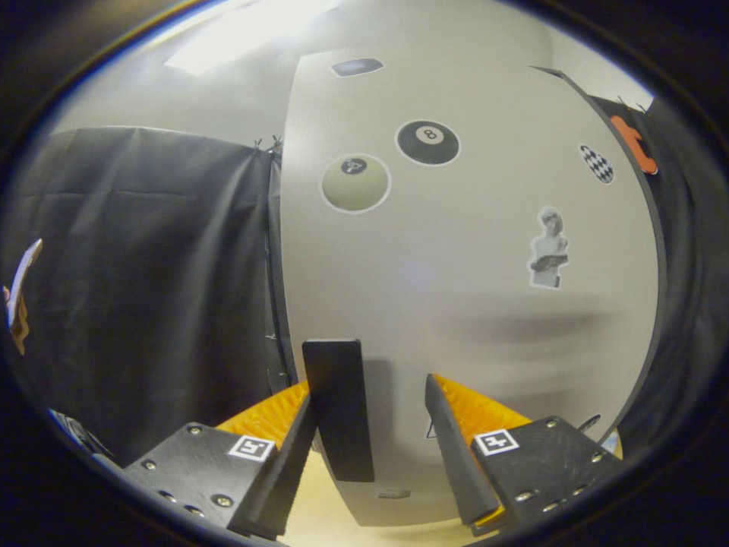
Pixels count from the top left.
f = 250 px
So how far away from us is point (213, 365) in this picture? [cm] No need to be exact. About 67 centimetres.
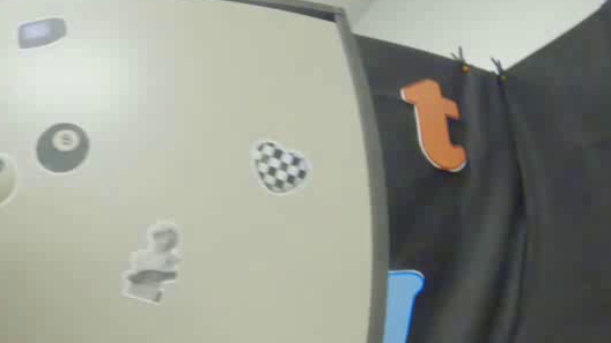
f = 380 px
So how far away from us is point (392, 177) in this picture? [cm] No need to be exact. About 93 centimetres.
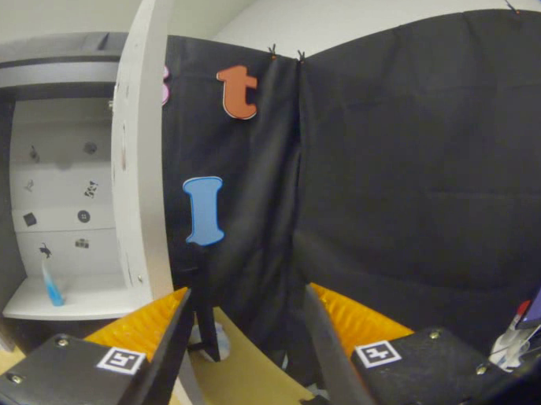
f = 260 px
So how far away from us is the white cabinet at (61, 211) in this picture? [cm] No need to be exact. About 56 centimetres.
